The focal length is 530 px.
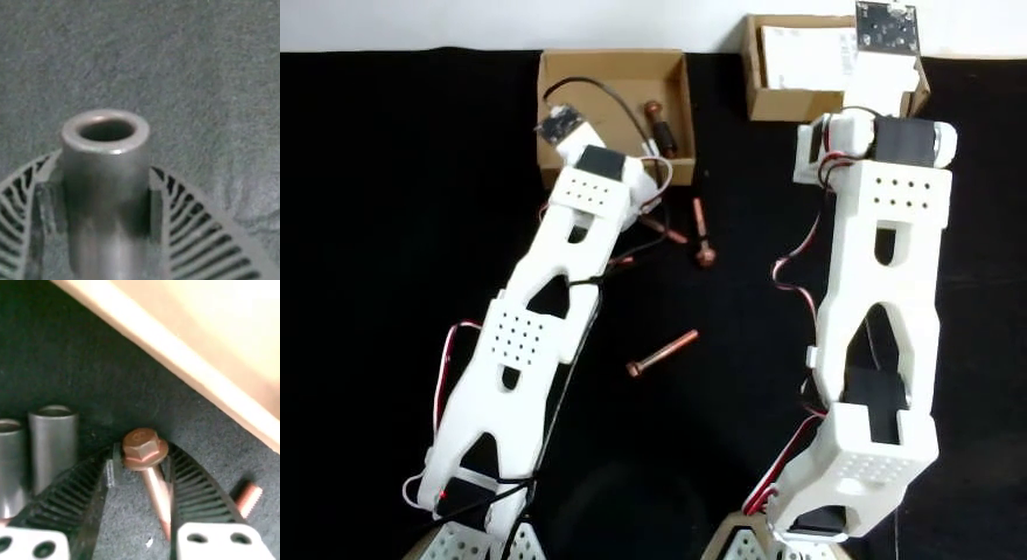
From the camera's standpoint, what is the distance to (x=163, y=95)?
0.260 meters

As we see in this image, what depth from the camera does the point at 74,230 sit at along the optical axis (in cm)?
12.5

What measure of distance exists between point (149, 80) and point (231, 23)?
5.0cm

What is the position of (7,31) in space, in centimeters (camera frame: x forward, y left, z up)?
(25.7, 6.6, 5.4)

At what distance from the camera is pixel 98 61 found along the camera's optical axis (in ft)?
0.848

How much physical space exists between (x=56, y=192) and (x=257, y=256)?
1.85 inches

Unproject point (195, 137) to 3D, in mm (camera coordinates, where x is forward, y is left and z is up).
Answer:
(261, -27, 1)

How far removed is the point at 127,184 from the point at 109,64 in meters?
0.150

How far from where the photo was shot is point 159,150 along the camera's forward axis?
262mm

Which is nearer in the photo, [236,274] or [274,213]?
[236,274]

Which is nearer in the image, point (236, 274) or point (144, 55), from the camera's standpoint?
point (236, 274)

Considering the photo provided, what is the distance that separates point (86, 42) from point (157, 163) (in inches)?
2.73

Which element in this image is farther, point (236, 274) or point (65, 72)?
point (65, 72)

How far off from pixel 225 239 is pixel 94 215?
0.104 feet

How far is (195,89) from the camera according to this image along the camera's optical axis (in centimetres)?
26.0

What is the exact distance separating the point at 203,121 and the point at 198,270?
17.0cm

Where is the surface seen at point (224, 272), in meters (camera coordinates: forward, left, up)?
(0.095, -0.015, -0.023)

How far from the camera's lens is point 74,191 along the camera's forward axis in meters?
0.119

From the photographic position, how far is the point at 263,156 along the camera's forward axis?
0.262m

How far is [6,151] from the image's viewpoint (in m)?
0.259

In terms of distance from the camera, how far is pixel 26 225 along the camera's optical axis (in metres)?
0.104
